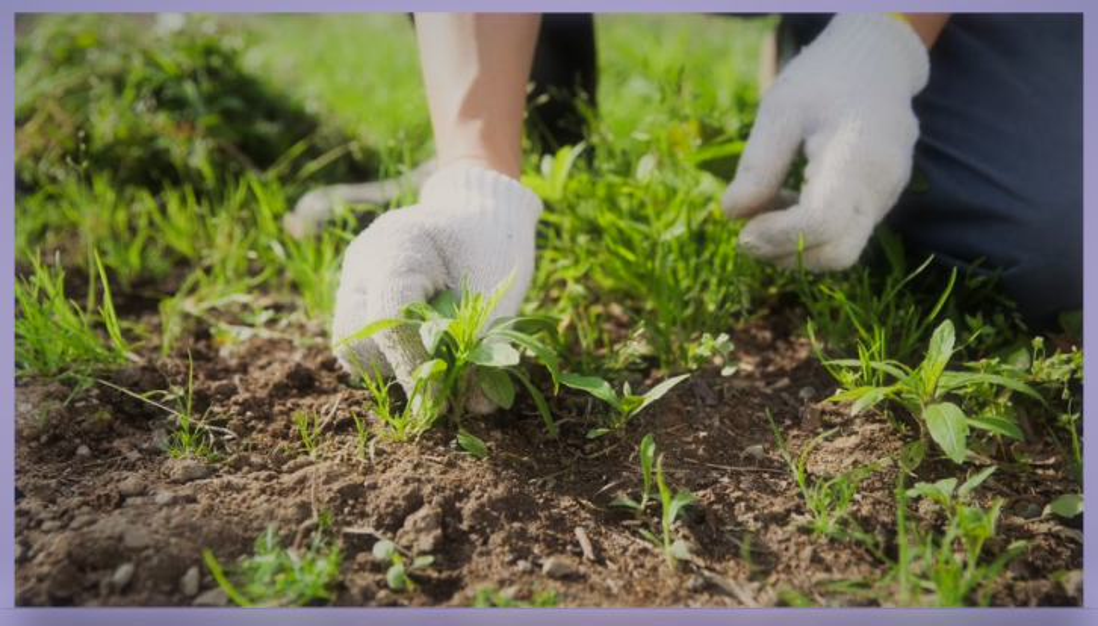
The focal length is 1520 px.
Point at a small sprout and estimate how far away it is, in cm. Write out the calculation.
Pixel: (617, 402)
Edges: (561, 381), (685, 378)
Span in the image = √((685 - 561)² + (381 - 378)²) = 124 px
Real span ≈ 6.8 cm
Distance = focal length · real span / span in the image = 1520 · 6.8 / 124 = 83.4 cm
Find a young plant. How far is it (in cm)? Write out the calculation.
Pixel: (471, 353)
Edges: (345, 337), (558, 374)
Span in the image = √((558 - 345)² + (374 - 337)²) = 216 px
Real span ≈ 11.6 cm
Distance = focal length · real span / span in the image = 1520 · 11.6 / 216 = 81.6 cm
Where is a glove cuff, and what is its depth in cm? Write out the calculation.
Pixel: (480, 192)
Edges: (424, 183), (540, 201)
Span in the image = √((540 - 424)² + (201 - 183)²) = 117 px
Real span ≈ 7.0 cm
Distance = focal length · real span / span in the image = 1520 · 7.0 / 117 = 90.9 cm
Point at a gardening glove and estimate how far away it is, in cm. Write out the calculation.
Pixel: (834, 141)
Edges: (773, 262), (891, 17)
Span in the image = √((891 - 773)² + (262 - 17)²) = 272 px
Real span ≈ 16.6 cm
Distance = focal length · real span / span in the image = 1520 · 16.6 / 272 = 92.8 cm
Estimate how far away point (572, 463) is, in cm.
84.0
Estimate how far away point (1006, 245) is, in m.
0.995
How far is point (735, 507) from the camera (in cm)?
80.3
